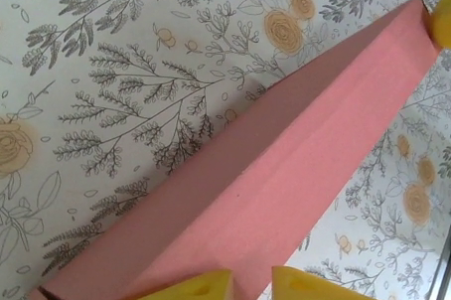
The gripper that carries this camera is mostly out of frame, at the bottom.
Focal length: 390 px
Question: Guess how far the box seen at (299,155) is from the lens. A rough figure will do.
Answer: 5 inches.

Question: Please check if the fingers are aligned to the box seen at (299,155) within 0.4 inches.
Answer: No.

